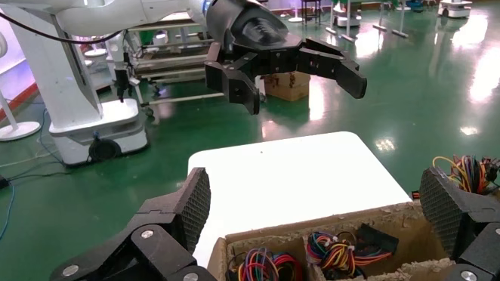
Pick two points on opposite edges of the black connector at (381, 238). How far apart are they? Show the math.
Real size ≈ 5.1 cm
Edges: (357, 236), (398, 241)
Size in the image = √((398 − 357)² + (241 − 236)²) = 41 px
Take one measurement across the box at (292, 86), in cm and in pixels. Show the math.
Real size ≈ 42.2 cm
Edges: (265, 86), (309, 86)
Size in the image = 309 − 265 = 44 px
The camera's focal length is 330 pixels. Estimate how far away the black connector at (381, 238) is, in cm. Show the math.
Distance from the camera = focal length × real size / size in the image = 330 × 5.1 / 41 = 41.0 cm
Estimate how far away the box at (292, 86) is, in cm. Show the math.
Distance from the camera = focal length × real size / size in the image = 330 × 42.2 / 44 = 316.5 cm
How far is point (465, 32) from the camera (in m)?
4.978
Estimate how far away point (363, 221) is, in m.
0.430
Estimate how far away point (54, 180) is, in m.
2.164
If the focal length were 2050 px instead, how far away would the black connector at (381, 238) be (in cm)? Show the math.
Distance from the camera = focal length × real size / size in the image = 2050 × 5.1 / 41 = 255.0 cm
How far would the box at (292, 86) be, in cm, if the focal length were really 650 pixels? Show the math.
Distance from the camera = focal length × real size / size in the image = 650 × 42.2 / 44 = 623.4 cm
